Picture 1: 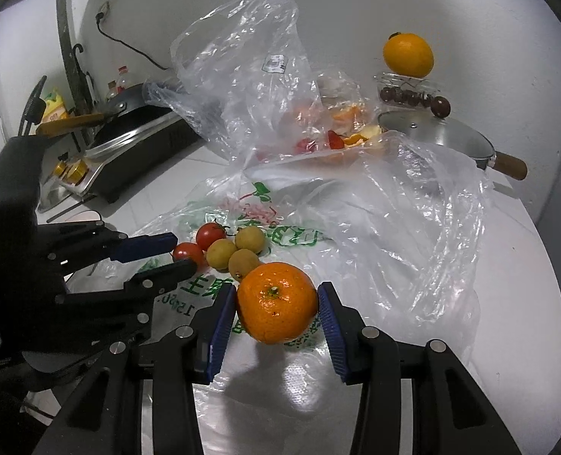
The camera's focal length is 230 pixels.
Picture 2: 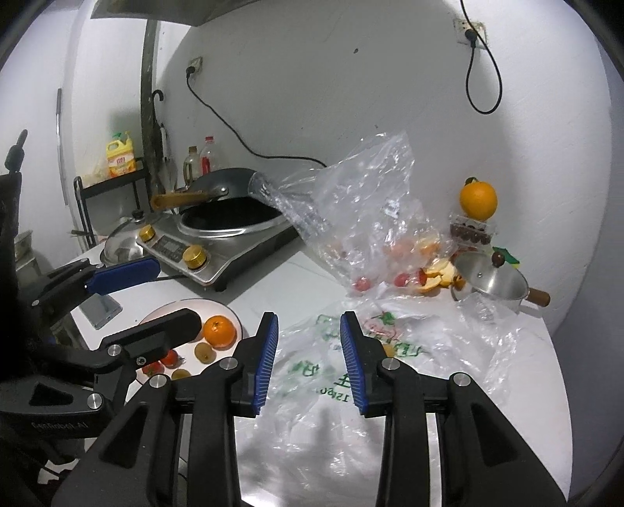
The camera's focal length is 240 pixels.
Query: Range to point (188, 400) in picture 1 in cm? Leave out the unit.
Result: 4.7
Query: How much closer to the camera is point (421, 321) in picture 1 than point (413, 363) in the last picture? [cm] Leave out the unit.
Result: 18.4
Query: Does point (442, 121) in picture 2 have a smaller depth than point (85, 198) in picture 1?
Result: Nope
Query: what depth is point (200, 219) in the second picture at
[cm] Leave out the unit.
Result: 49.4
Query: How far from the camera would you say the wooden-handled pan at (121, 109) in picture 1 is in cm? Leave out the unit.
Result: 38.5
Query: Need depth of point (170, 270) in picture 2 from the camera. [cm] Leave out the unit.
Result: 48.2
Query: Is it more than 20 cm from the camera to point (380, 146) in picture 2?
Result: Yep
